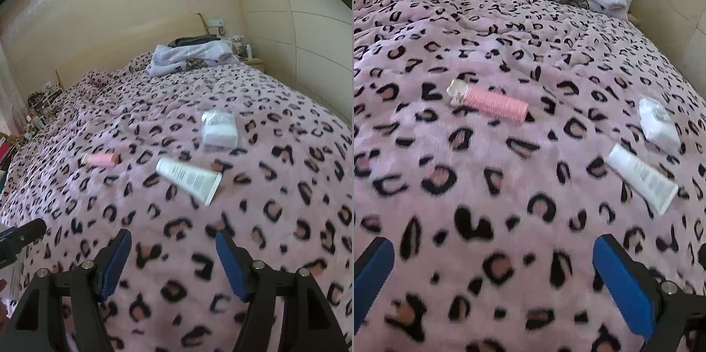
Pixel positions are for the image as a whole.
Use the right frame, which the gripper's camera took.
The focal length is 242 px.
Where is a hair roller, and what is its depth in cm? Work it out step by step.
Location: (489, 100)
Endpoints: (446, 89), (526, 115)
Span in the image = sqrt((526 - 446)**2 + (115 - 89)**2) = 84 px
Physical span ~ 10.7 cm
Depth = focal length * physical span / span in the image = 242 * 10.7 / 84 = 30.8 cm
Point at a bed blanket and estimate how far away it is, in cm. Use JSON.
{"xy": [461, 187], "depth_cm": 23.9}
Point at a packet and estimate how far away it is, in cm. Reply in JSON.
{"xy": [657, 121], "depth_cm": 29.3}
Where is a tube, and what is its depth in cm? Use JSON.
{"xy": [642, 177], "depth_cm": 25.2}
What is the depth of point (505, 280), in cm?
20.3
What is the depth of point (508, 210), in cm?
23.3
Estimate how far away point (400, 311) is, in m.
0.177
